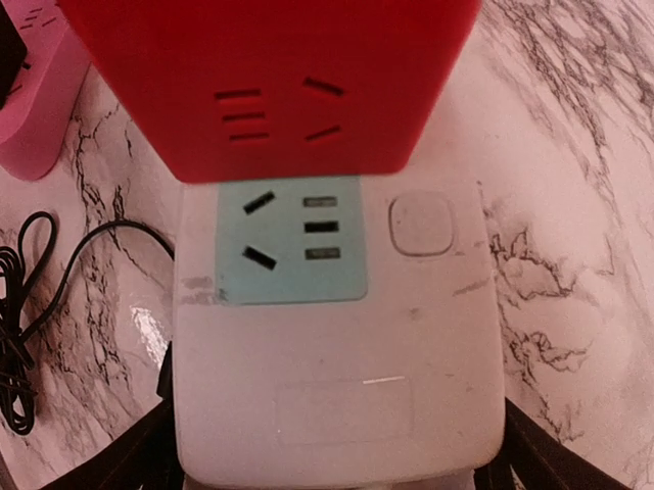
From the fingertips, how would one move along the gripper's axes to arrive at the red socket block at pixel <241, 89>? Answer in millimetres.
Left: 13mm; up: 87mm; back: 4mm.
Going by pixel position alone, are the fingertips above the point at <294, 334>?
No.
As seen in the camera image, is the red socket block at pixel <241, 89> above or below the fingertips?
Above.
